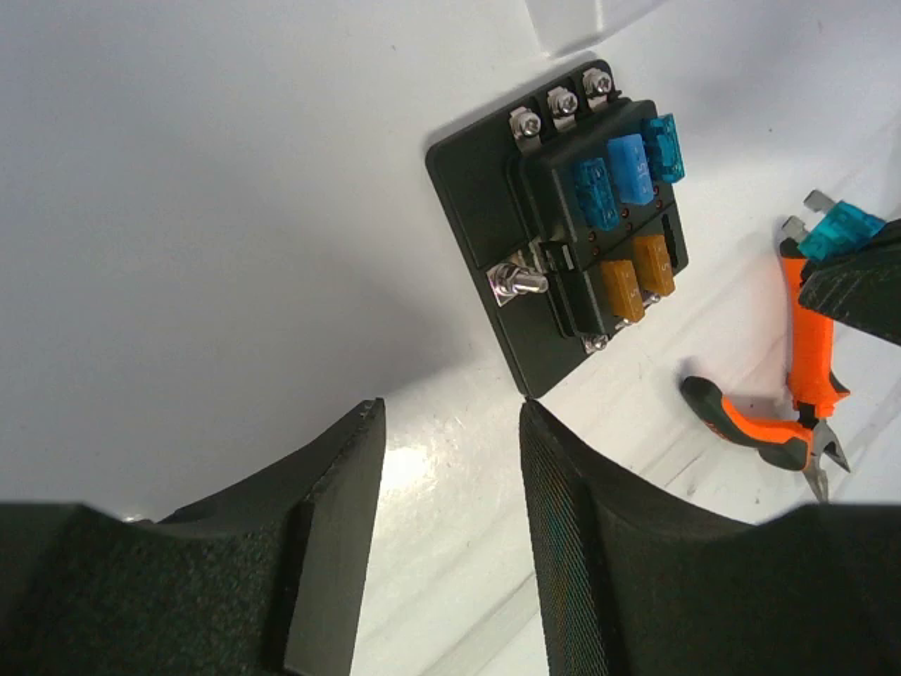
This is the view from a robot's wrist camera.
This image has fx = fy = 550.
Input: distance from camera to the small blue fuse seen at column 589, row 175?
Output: 14.5 centimeters
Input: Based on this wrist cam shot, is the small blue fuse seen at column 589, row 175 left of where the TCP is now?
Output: no
